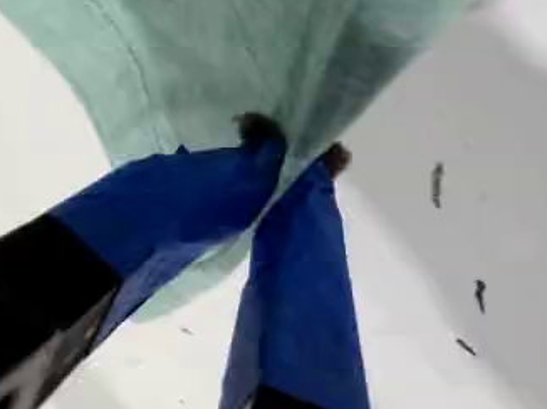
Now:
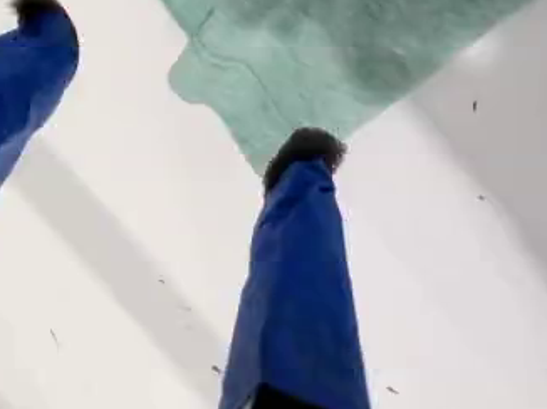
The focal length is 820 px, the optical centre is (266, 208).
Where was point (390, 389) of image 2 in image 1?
[195, 331]
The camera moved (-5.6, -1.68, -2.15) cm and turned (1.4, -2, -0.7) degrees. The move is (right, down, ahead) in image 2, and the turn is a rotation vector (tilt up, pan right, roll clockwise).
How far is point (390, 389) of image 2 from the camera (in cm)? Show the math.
In image 1: (195, 331)
Lens distortion: small
Corrected for the turn = (195, 331) rotated by (-1.4, 2, 0.7) degrees = (222, 351)
Disparity in x = 222 - 390 = -168 px
Pixels from centre = 222 - 266 = -44 px
Depth = (focal length · move right - pixels from centre · move ahead) / disparity = (820 · (-5.6) - (-44) · (-2.15)) / (-168) = (-4592 - 94.6) / (-168) = -4686.6 / (-168) = 27.9 cm
